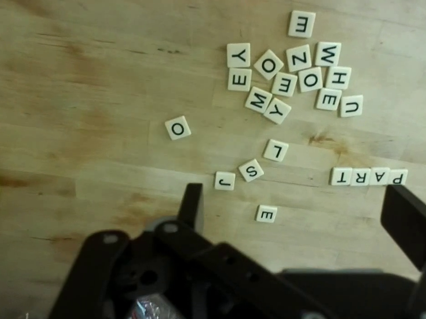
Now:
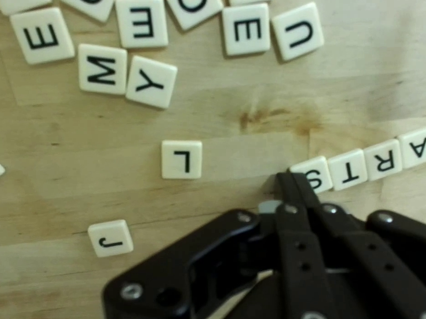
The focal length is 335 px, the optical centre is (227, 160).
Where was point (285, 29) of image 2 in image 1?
[346, 103]
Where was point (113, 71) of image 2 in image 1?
[263, 102]
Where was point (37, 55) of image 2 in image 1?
[233, 87]
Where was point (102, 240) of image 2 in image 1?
[221, 180]
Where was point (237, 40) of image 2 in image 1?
[323, 103]
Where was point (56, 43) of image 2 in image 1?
[244, 84]
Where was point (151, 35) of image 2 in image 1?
[286, 91]
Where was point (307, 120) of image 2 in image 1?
[342, 147]
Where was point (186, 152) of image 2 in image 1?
[280, 147]
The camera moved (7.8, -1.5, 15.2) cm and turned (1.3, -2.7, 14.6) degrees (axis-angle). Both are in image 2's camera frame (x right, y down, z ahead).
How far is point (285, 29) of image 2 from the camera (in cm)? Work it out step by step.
In image 1: (346, 103)
Lens distortion: small
Corrected for the turn = (346, 103) rotated by (-1.3, 2.7, -14.6) degrees = (346, 79)
Parallax in x = 346 − 285 = 61 px
Pixels from centre = 346 − 227 = 119 px
Depth = (focal length × move right − pixels from centre × move ahead) / parallax = (335 × 7.8 − 119 × 15.2) / 61 = (2613 − 1808.8) / 61 = 804.2 / 61 = 13.2 cm
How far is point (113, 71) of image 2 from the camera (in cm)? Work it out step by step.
In image 1: (263, 102)
Lens distortion: small
Corrected for the turn = (263, 102) rotated by (-1.3, 2.7, -14.6) degrees = (264, 100)
Parallax in x = 264 − 113 = 151 px
Pixels from centre = 264 − 227 = 37 px
Depth = (focal length × move right − pixels from centre × move ahead) / parallax = (335 × 7.8 − 37 × 15.2) / 151 = (2613 − 562.4) / 151 = 2050.6 / 151 = 13.6 cm
